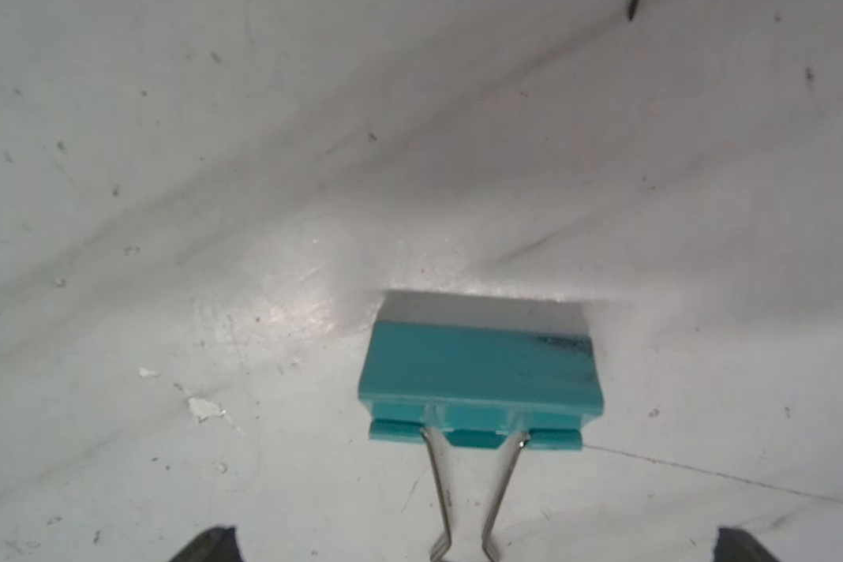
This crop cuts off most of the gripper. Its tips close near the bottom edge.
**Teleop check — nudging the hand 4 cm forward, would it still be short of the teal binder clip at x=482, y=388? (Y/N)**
N

